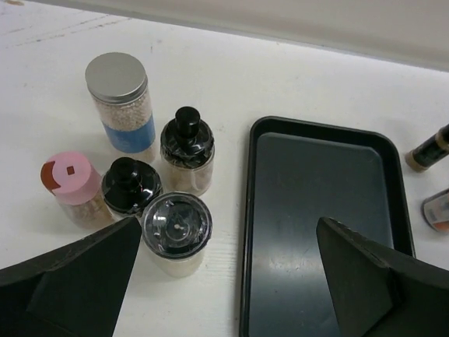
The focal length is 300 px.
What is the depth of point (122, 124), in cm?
33.1
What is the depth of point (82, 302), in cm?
9.8
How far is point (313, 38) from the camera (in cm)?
60.1
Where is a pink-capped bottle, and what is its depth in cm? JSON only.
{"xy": [68, 175], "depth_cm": 29.6}
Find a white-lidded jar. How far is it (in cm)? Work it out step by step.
Pixel: (115, 75)
Edge pixels: (100, 117), (150, 100)
Span in pixels = √((150 - 100)² + (117 - 100)²) = 53 px
True span ≈ 5.6 cm
Distance = focal length · true span / span in pixels = 300 · 5.6 / 53 = 31.7 cm
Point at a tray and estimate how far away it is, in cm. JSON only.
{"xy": [313, 171], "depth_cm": 46.7}
